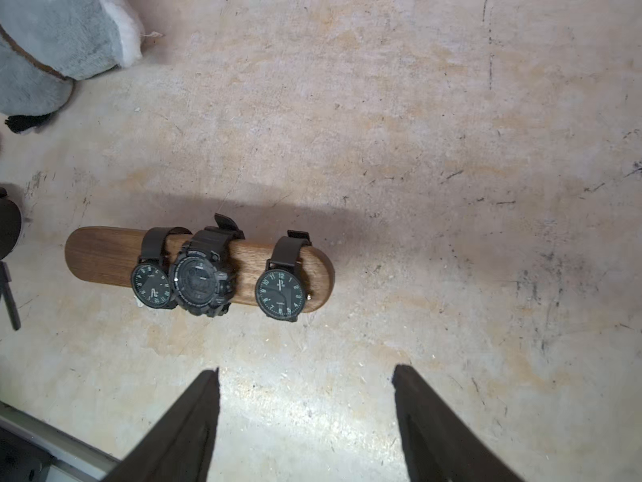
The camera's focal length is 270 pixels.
**Question:** Depth of pixel column 618, row 437 from the viewer? Roughly is fine. Don't use digits.
**Answer:** twenty-four centimetres

**Question:** Measure the straight-line distance from pixel column 490, row 222 to the wooden stand @ column 102, row 258. Roughly is fine. Don't use digits.
**Answer:** thirty-seven centimetres

**Question:** How far into the scene is the wooden stand @ column 102, row 258, counting from the camera? Roughly is fine. Don't use digits.
**Answer:** twenty-three centimetres

**Question:** How much distance lies between pixel column 90, row 442 and pixel column 168, row 52, point to point? Roughly is fine. Don't use digits.
**Answer:** forty-seven centimetres

**Question:** Compute the depth of pixel column 382, row 309 in camera coordinates. Roughly is fine. Don't use digits.
**Answer:** twenty-eight centimetres

**Question:** Pixel column 90, row 442 — depth? Roughly is fine. Don't use digits.
**Answer:** twenty-nine centimetres

**Question:** Would pixel column 466, row 104 be more than 40 centimetres from the camera in this shot?
**Answer:** no

**Question:** Tell me the distance from the viewpoint to pixel column 377, row 146. Roughly is fine. Don't use digits.
**Answer:** thirty-one centimetres

